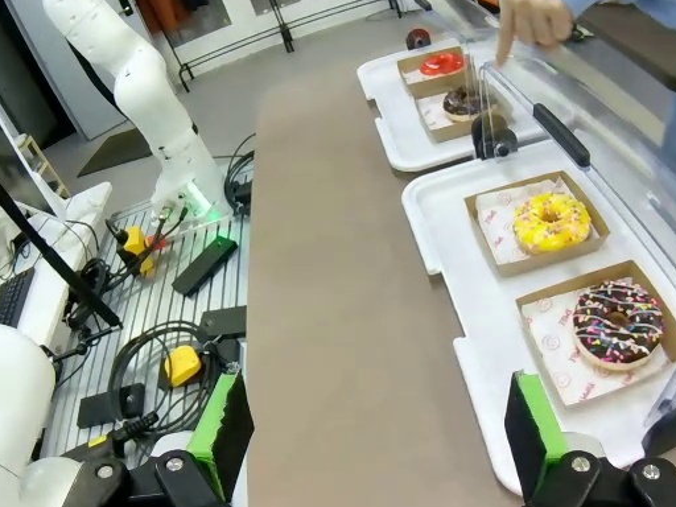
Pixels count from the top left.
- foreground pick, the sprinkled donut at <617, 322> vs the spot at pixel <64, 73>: sprinkled donut at <617, 322>
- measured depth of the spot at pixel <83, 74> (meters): 3.88
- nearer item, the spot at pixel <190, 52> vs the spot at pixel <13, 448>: spot at pixel <13, 448>
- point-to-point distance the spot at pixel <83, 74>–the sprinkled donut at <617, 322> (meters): 4.73
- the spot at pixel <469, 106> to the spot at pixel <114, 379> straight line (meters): 0.79
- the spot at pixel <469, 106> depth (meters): 0.75
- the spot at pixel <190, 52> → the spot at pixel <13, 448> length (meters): 4.58
